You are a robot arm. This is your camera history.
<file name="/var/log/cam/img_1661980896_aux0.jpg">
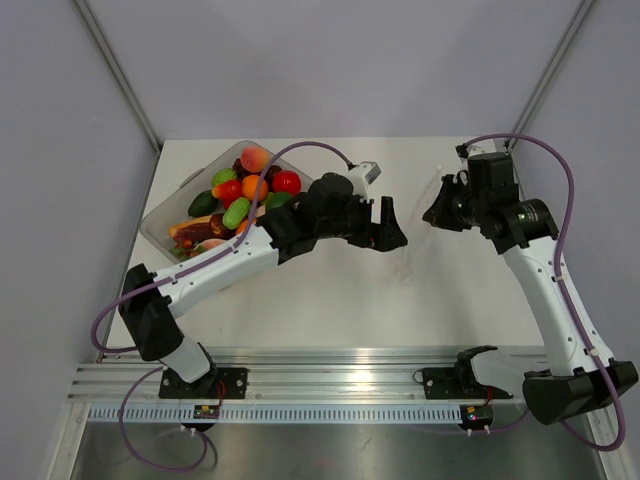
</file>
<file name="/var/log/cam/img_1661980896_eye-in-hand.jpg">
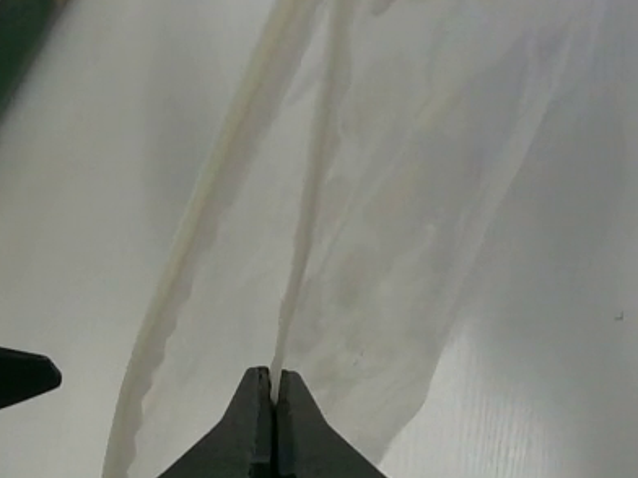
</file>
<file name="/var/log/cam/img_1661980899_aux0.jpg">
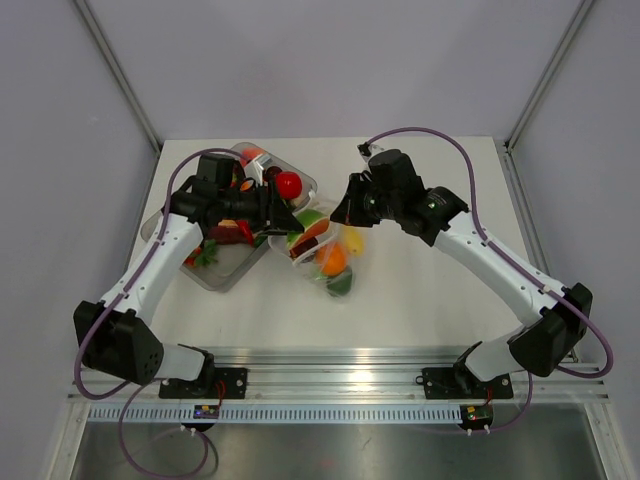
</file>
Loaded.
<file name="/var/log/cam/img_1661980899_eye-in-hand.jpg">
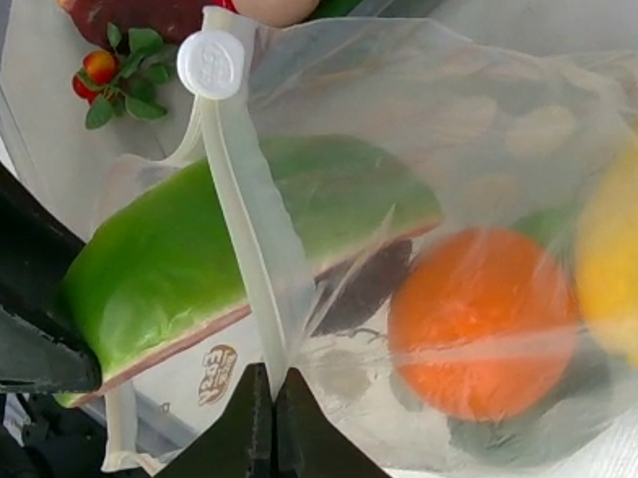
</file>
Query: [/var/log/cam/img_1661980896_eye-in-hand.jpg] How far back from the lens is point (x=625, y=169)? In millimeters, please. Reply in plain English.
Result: Close to 367 mm.
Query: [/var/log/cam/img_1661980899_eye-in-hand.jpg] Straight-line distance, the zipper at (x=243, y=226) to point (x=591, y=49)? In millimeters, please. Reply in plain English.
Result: Straight line: 280 mm.
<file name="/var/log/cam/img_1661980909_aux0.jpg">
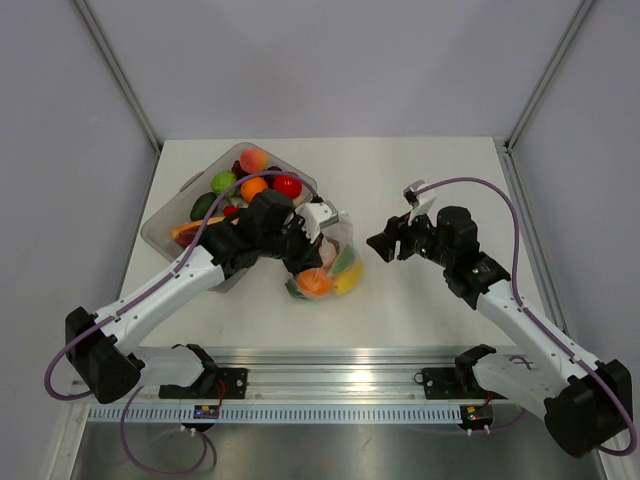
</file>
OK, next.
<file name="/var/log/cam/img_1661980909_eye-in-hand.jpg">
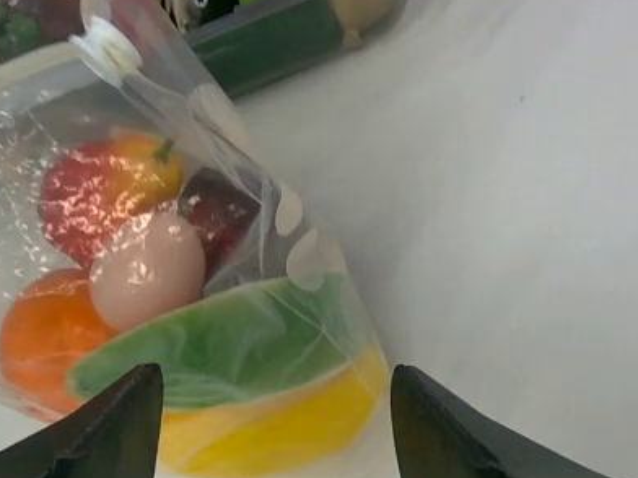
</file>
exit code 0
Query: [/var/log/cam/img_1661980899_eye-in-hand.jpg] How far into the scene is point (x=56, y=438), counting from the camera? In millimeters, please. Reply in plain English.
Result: I'd say 541 mm.
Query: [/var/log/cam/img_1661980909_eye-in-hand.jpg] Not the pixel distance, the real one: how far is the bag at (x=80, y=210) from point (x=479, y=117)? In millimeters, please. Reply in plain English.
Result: Close to 250 mm.
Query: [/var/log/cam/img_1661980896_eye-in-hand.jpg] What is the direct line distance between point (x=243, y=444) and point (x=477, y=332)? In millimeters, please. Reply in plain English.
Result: Roughly 318 mm.
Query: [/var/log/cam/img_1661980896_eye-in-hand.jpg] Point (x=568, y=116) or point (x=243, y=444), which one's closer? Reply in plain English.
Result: That would be point (x=243, y=444).
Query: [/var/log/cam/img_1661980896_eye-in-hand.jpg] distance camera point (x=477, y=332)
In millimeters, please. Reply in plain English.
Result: Approximately 391 mm.
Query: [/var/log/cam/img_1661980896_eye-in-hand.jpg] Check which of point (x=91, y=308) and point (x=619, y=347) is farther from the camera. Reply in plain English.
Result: I think point (x=91, y=308).
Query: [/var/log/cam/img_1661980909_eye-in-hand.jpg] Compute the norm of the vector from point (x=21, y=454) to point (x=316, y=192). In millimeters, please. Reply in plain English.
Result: Roughly 329 mm.
